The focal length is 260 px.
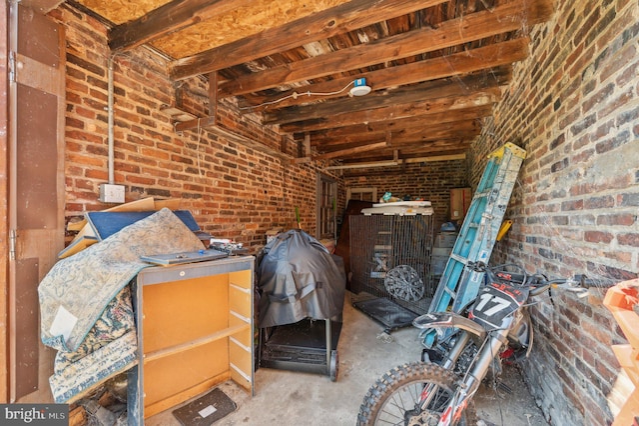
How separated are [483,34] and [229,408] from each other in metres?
3.43

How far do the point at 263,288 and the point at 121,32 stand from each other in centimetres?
233

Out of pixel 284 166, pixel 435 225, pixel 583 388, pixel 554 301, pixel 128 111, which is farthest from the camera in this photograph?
pixel 435 225

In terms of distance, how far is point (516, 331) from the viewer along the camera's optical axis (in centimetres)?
159

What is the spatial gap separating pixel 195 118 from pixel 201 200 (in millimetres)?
822

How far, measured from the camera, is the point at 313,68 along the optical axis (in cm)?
251

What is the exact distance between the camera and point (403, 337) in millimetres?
3146

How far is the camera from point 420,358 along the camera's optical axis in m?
2.61

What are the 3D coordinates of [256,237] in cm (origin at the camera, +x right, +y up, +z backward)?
(-88, -34, -366)

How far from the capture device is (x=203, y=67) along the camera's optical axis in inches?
94.7

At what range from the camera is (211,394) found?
7.20 ft

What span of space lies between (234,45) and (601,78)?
8.16ft

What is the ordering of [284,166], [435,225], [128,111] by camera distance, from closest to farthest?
[128,111], [284,166], [435,225]

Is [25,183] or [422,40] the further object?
[422,40]

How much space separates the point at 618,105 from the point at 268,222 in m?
3.56

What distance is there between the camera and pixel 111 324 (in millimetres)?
1488

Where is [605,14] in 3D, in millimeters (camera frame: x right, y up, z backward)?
(1421, 985, -1312)

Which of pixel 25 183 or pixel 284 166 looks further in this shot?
pixel 284 166

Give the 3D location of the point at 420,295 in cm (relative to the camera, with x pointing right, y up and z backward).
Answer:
(153, -125, -400)

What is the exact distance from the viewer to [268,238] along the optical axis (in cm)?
383

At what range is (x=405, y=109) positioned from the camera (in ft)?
11.1

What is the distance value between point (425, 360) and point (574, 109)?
217 cm

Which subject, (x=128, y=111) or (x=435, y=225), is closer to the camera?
(x=128, y=111)
